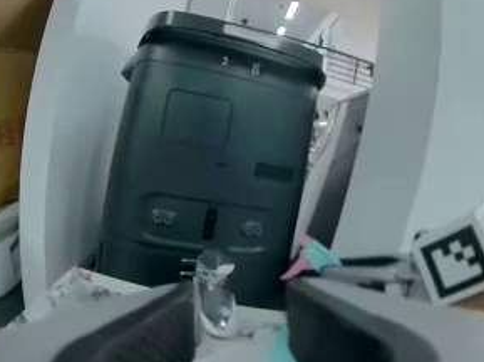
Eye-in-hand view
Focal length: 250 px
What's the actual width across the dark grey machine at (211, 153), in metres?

0.508 m.

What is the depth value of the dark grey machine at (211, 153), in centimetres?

60.2 cm.

